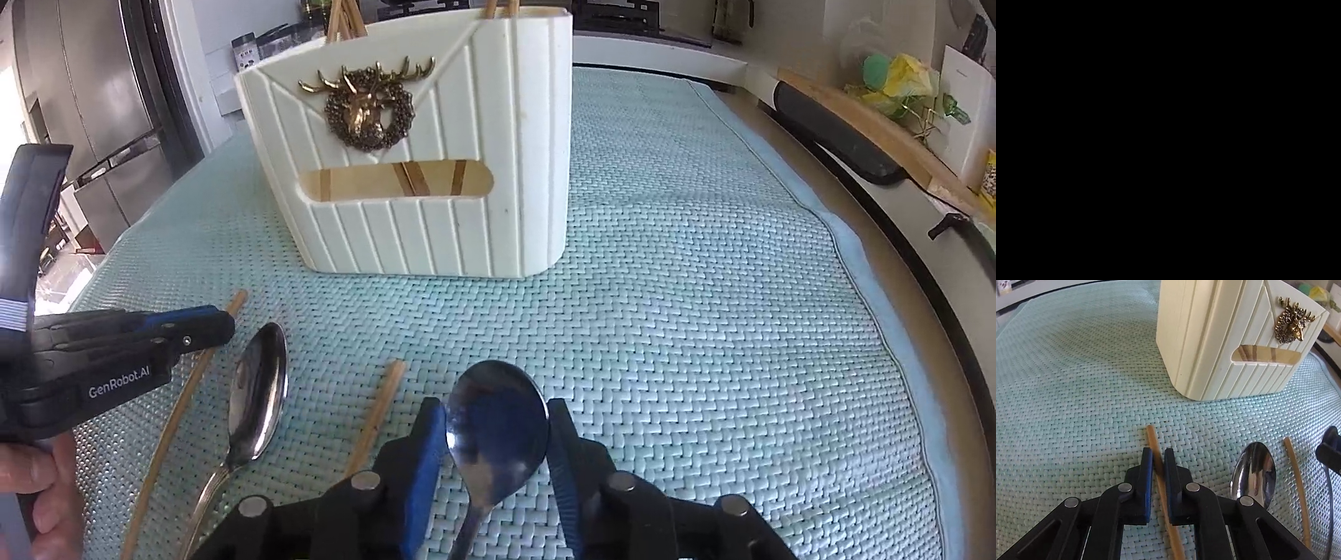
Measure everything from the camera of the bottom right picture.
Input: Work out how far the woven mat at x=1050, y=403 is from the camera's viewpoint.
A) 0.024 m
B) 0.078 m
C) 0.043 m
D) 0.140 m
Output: D
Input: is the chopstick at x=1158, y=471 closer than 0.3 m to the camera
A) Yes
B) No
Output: A
